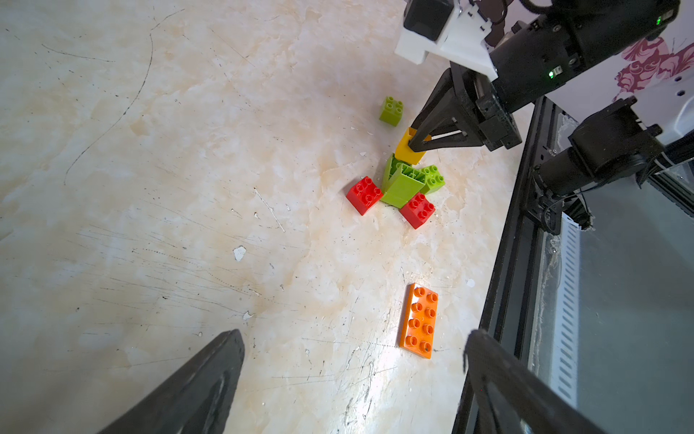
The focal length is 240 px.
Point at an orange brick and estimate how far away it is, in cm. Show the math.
Pixel: (423, 299)
Opposite edges: (406, 318), (435, 323)
Size in the image = √((435 − 406)² + (323 − 318)²) = 29 px
Physical size ≈ 3.2 cm
Depth = focal length × physical size ÷ size in the image = 240 × 3.2 ÷ 29 = 26.5 cm
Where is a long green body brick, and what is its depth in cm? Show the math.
Pixel: (403, 179)
Opposite edges: (388, 203), (410, 165)
Size in the image = √((410 − 388)² + (203 − 165)²) = 44 px
Physical size ≈ 5.1 cm
Depth = focal length × physical size ÷ size in the image = 240 × 5.1 ÷ 44 = 27.8 cm
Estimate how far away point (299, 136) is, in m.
0.320
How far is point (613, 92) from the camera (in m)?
0.553
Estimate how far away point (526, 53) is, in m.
0.202
